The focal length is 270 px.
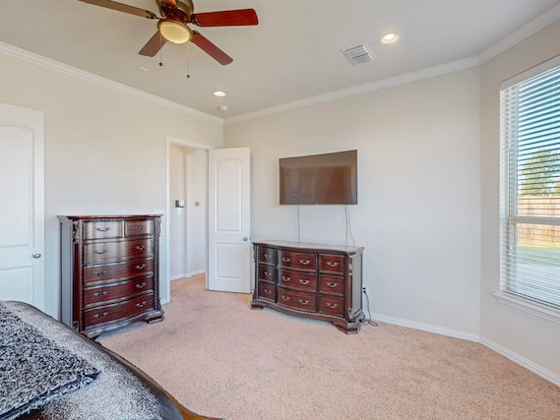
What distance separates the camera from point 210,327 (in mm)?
3111

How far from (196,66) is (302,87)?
126 cm

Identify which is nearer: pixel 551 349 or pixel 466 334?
pixel 551 349

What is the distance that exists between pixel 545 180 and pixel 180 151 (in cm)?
526

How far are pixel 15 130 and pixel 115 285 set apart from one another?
1.72 meters

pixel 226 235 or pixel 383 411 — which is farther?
pixel 226 235

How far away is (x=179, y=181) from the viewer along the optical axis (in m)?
5.34

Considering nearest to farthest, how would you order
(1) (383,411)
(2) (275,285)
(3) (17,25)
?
(1) (383,411) → (3) (17,25) → (2) (275,285)

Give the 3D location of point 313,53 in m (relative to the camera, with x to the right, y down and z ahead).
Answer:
(0.33, -1.52, 2.66)

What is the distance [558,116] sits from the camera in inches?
78.7

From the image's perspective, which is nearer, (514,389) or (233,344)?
(514,389)

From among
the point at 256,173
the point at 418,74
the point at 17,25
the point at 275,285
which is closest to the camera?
the point at 17,25

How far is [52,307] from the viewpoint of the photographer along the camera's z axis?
2.95m

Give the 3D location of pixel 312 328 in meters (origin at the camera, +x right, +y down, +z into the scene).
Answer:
(0.37, 1.32, 3.06)

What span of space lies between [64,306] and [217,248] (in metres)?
1.97

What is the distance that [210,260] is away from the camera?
4487 mm

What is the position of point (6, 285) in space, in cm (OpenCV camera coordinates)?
(-243, 68, 257)

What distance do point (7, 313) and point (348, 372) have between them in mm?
2216

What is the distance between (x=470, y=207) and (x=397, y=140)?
1059mm

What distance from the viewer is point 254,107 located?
416 centimetres

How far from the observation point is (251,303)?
3737 mm

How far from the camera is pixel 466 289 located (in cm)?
272

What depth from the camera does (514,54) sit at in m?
2.30
